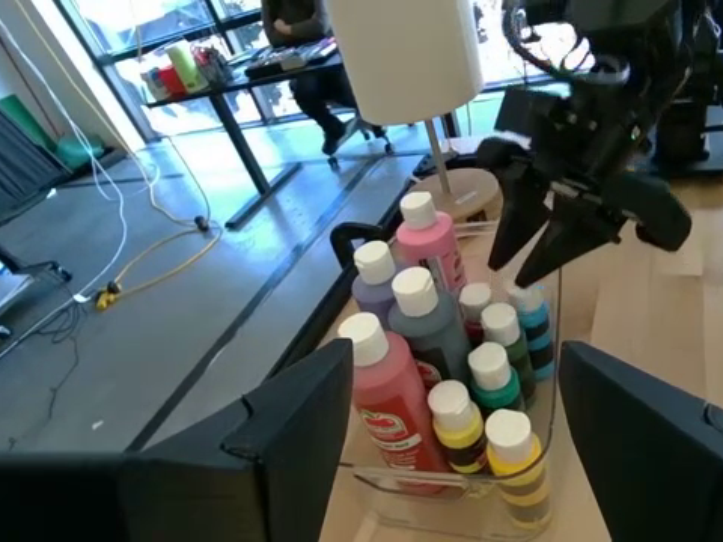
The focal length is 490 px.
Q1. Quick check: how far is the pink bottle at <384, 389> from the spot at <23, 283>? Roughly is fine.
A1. approximately 11 feet

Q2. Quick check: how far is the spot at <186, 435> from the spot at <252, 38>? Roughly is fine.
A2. approximately 14 feet

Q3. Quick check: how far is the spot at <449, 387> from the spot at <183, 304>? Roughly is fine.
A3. approximately 8 feet

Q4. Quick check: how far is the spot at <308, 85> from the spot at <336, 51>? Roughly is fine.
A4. approximately 2 feet

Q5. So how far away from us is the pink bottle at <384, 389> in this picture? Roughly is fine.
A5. approximately 1 foot

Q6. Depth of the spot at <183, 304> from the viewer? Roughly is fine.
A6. approximately 8 feet

